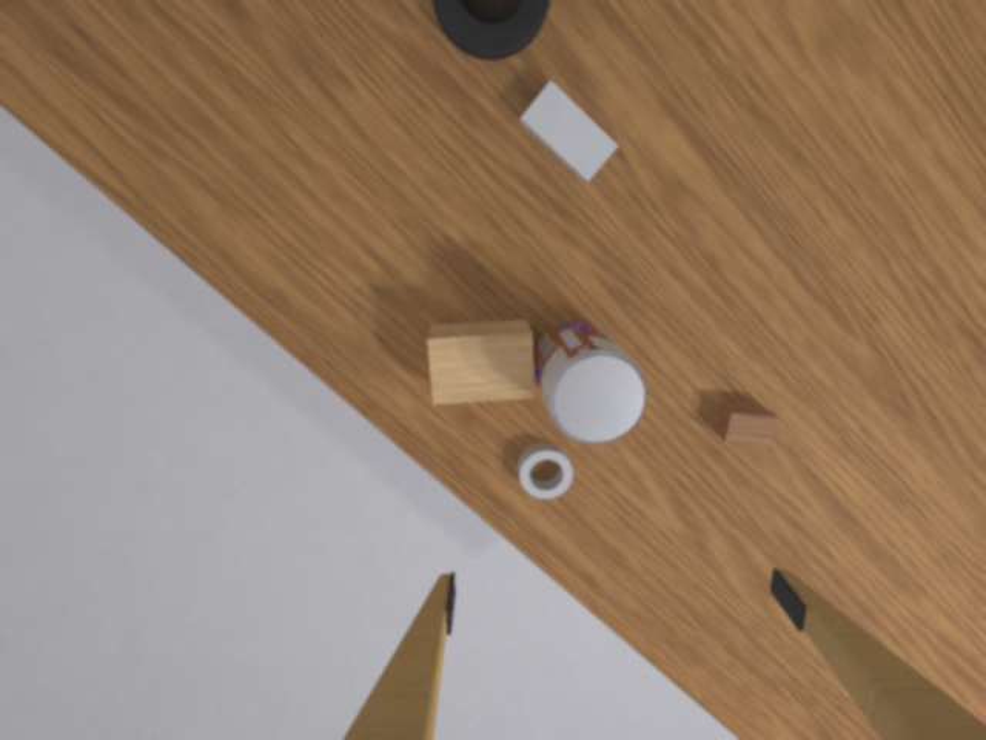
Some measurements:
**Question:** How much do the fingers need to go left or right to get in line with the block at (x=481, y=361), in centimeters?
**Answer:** left by 5.0 centimeters

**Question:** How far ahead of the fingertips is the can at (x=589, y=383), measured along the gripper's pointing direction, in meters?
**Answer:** 0.237 meters

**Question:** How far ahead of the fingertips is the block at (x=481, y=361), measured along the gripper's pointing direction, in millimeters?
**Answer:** 290 millimeters

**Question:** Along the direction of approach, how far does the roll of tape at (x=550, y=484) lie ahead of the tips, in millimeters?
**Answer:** 338 millimeters

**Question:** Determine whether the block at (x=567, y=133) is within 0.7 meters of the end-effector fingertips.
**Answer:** yes

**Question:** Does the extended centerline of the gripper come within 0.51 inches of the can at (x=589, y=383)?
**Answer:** no

